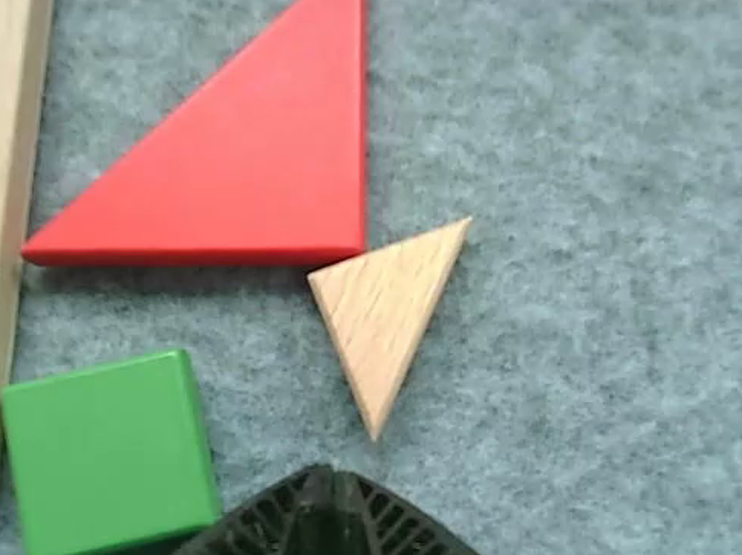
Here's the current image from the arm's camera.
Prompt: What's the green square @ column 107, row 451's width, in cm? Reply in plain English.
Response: The width across the green square @ column 107, row 451 works out to 3.6 cm.

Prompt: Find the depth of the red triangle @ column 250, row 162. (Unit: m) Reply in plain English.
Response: The red triangle @ column 250, row 162 lies at roughly 0.137 m from the camera.

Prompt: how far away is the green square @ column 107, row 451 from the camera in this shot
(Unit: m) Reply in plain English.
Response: Seen from the camera, the green square @ column 107, row 451 lies at a depth of 0.128 m.

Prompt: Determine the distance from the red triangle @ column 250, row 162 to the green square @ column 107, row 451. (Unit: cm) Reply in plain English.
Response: The direct distance between the red triangle @ column 250, row 162 and the green square @ column 107, row 451 works out to 6.2 cm.

